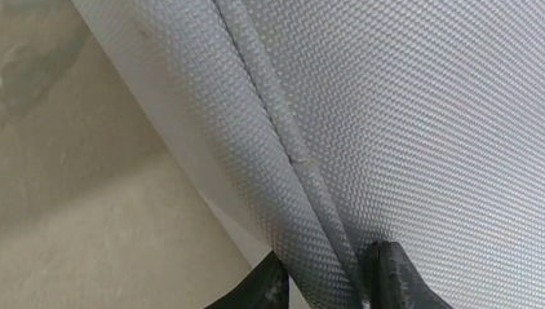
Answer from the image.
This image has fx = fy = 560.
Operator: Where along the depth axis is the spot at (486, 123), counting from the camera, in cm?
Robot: The spot at (486, 123) sits 13.8 cm from the camera.
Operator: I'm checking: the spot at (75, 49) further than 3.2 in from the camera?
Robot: yes
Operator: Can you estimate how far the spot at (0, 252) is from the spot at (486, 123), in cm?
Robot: The estimated distance from the spot at (0, 252) to the spot at (486, 123) is 14.6 cm.
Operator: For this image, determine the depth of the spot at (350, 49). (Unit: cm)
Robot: The camera is separated from the spot at (350, 49) by 11.7 cm.
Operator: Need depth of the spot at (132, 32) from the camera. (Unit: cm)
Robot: The estimated depth of the spot at (132, 32) from the camera is 10.2 cm.
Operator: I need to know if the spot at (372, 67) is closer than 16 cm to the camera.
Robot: yes
